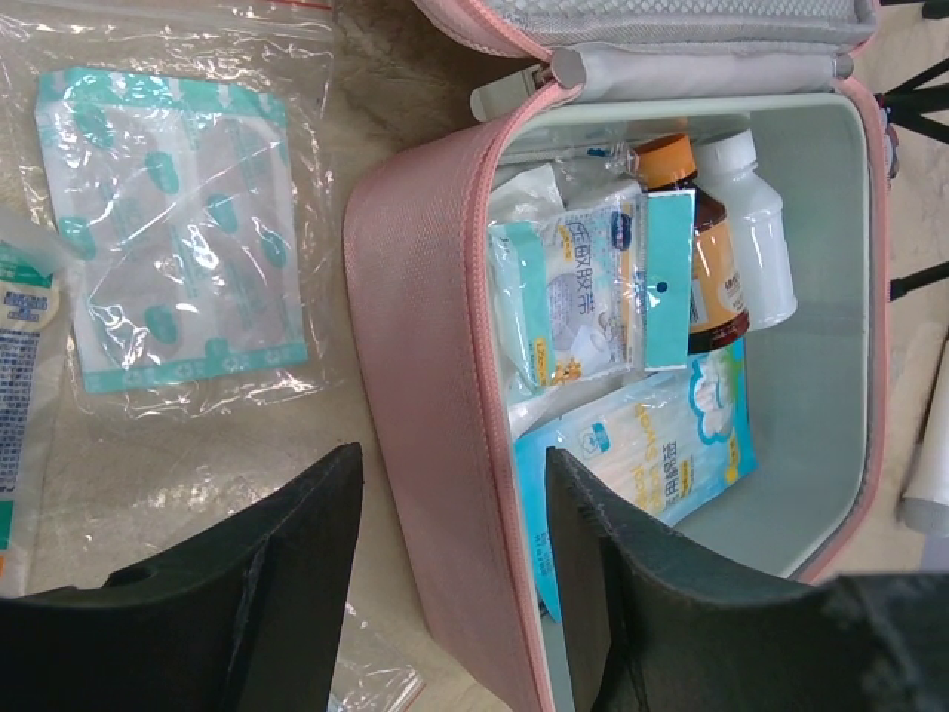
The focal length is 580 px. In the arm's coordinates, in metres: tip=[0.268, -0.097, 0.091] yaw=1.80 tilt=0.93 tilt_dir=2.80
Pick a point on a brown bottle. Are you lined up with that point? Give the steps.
Brown bottle: at (668, 163)
Spot straight below the gripper: (331, 410)
Gap right in the picture ~ 0.139 m
Gap up in the picture ~ 0.100 m
Picture right, in the arm's axes = (cos(yaw), sin(yaw)) = (cos(1.80), sin(1.80)) = (-0.227, 0.974)
Picture up, in the arm's axes = (-sin(yaw), cos(yaw)) = (-0.974, -0.227)
Move = gap right * picture right + gap up * picture up = 0.139 * (-0.227, 0.974) + 0.100 * (-0.974, -0.227) = (-0.129, 0.113) m
Goal = tip + move = (0.268, -0.097) + (-0.129, 0.113) = (0.139, 0.016) m
Distance to move = sqrt((-0.129)**2 + 0.113**2) = 0.171 m
Lined up (within 0.02 m)? 0.171 >= 0.02, so no
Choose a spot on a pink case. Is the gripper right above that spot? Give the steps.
Pink case: at (417, 215)
Spot straight below the gripper: (331, 410)
Gap right in the picture ~ 0.004 m
Gap up in the picture ~ 0.064 m
Picture right, in the arm's axes = (cos(yaw), sin(yaw)) = (cos(1.80), sin(1.80)) = (-0.227, 0.974)
Picture up, in the arm's axes = (-sin(yaw), cos(yaw)) = (-0.974, -0.227)
Move = gap right * picture right + gap up * picture up = 0.004 * (-0.227, 0.974) + 0.064 * (-0.974, -0.227) = (-0.063, -0.011) m
Goal = tip + move = (0.268, -0.097) + (-0.063, -0.011) = (0.205, -0.108) m
Distance to move = sqrt((-0.063)**2 + (-0.011)**2) = 0.064 m
Lined up (within 0.02 m)? 0.064 >= 0.02, so no
